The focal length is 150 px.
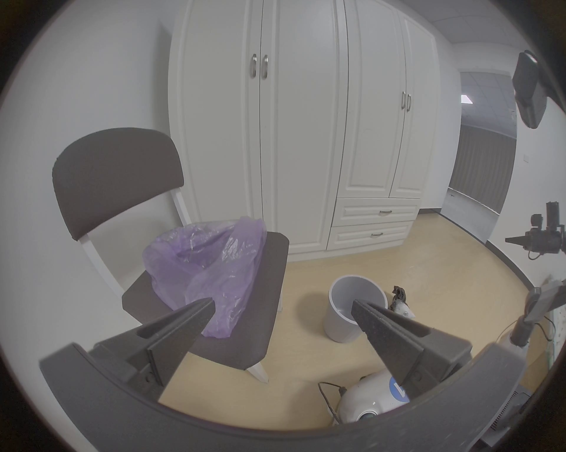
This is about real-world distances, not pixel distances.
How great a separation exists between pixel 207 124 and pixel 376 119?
804 millimetres

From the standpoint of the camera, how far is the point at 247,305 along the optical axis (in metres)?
0.259

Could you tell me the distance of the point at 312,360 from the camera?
0.484 metres

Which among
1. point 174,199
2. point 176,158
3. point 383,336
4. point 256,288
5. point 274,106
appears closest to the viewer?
point 383,336

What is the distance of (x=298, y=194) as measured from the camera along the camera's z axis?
75.5 cm

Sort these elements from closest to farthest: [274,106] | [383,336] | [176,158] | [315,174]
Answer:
1. [383,336]
2. [176,158]
3. [274,106]
4. [315,174]

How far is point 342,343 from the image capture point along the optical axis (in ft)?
1.758

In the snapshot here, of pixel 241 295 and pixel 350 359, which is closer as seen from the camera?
pixel 241 295

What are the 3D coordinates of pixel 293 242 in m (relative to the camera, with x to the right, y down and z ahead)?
(0.064, 0.090, 0.907)

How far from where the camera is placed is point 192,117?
1.615 feet

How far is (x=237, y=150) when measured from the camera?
0.602 meters

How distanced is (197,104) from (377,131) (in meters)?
0.860

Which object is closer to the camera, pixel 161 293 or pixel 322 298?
pixel 161 293

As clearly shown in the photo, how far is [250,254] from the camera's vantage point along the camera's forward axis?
12.45 inches

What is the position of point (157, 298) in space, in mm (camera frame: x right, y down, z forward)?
(-265, 153, 248)

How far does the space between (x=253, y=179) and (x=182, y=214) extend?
343 mm

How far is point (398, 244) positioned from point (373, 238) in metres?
0.349

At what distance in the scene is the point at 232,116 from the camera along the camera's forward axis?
525 millimetres

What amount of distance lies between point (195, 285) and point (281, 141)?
0.630 metres

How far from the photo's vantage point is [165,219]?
2.641ft

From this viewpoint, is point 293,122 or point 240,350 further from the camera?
point 293,122

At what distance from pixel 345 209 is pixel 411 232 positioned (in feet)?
3.721

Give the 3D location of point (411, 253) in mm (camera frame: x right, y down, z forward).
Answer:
(1084, 226, 1039)
